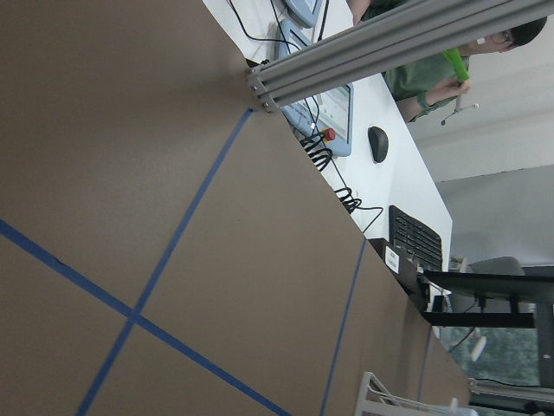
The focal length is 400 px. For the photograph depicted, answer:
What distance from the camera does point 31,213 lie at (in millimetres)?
370

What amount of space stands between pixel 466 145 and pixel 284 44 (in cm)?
195.9

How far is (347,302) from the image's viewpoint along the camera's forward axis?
720mm

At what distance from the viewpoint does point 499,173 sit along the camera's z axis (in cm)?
221.3

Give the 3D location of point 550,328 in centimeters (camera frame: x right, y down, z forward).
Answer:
(72.4, 31.4, 105.9)

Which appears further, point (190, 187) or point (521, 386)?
point (521, 386)

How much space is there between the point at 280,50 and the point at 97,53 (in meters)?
0.49

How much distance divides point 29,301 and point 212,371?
0.732 ft

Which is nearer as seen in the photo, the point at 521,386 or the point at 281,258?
the point at 281,258

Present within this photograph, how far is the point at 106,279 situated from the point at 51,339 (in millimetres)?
73

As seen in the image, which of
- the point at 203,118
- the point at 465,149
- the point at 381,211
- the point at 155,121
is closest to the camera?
the point at 155,121

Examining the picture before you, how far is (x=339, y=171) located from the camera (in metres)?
0.96

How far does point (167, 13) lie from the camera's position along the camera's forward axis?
0.52 meters

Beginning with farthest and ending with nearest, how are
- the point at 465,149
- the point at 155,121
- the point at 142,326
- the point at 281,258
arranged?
the point at 465,149 > the point at 281,258 > the point at 155,121 > the point at 142,326

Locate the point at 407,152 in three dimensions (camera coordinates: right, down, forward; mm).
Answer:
(415, -186, 1287)

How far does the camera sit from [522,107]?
233.7 centimetres

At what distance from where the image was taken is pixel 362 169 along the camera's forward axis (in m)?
1.05

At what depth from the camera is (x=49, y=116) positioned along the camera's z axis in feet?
1.30

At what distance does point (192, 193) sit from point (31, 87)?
20.3cm

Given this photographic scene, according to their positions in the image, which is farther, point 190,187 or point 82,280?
point 190,187

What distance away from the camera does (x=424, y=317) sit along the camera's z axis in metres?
0.96

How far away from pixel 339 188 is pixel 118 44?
1.975ft

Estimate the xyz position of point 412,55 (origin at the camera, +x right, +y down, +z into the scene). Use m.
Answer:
(0.162, -0.187, 0.484)
